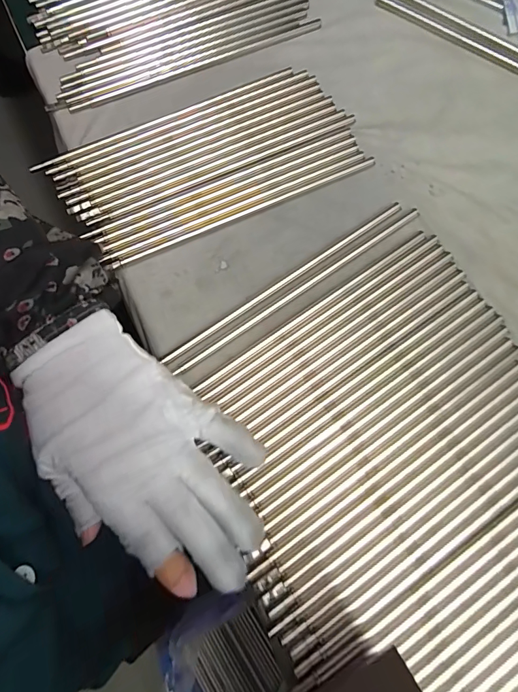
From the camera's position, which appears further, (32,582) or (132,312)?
(132,312)

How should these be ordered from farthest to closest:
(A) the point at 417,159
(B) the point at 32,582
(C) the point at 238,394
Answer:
(A) the point at 417,159 > (C) the point at 238,394 > (B) the point at 32,582

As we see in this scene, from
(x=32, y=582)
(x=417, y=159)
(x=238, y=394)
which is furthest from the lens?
(x=417, y=159)

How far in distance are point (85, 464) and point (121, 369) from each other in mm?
49

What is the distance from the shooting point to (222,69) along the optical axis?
316 mm

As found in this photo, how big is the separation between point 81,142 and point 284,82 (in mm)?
181

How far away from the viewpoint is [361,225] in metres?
0.316

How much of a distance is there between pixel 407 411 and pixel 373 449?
35mm

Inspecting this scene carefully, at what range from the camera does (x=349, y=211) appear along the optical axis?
317 mm

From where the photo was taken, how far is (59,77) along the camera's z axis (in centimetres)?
29.5

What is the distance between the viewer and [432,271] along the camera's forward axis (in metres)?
0.316

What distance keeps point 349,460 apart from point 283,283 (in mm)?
126

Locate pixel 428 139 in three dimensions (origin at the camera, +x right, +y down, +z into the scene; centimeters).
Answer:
(14.0, -17.6, 33.0)

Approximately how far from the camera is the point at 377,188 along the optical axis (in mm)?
322

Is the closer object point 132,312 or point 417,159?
point 132,312

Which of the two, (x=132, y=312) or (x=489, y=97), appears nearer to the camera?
(x=132, y=312)

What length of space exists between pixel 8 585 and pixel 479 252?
1.173ft

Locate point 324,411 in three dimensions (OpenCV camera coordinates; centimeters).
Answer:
(4.1, 3.8, 29.7)

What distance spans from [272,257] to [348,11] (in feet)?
0.838

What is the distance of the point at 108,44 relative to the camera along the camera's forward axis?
0.302 meters

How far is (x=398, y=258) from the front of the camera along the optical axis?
0.315 metres

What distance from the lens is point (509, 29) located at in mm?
348

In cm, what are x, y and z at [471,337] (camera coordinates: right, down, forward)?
(14.9, -1.3, 31.7)
